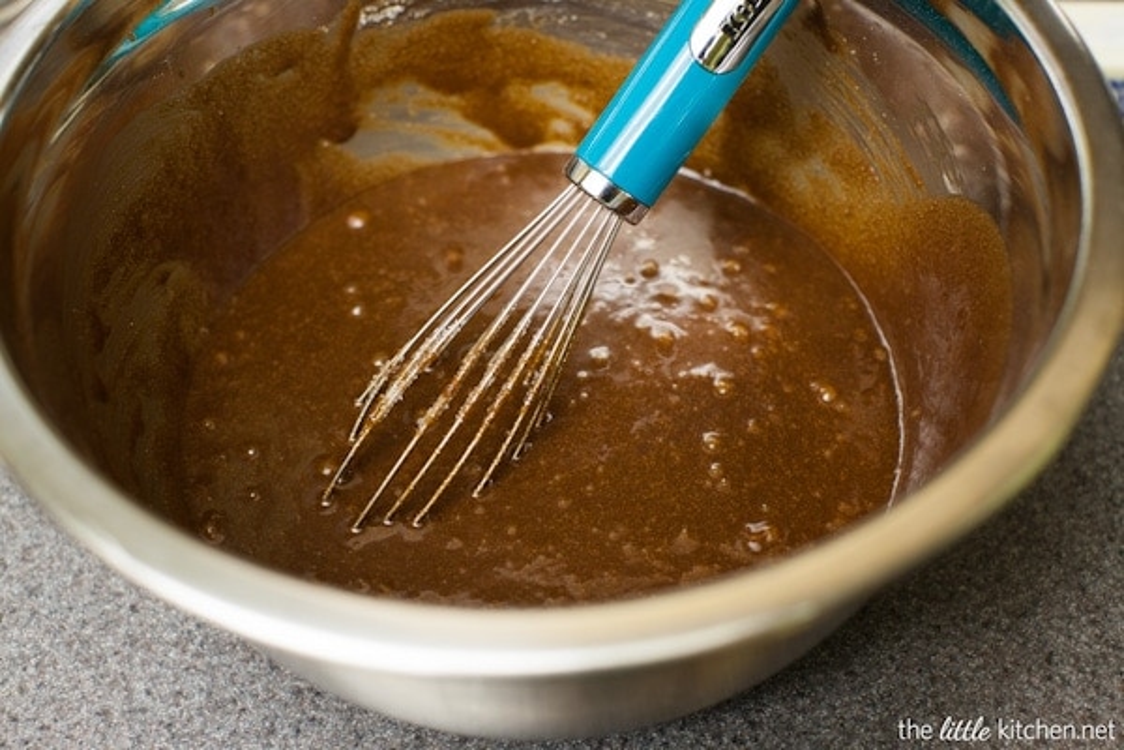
Okay, and how long is the brown brownie batter located at (628, 441)? Roughly is fine.
7 inches
dist the metal whisk wire loop located at (488, 359) to the brown brownie batter located at (628, 441)? Roughly is fine.
2 inches
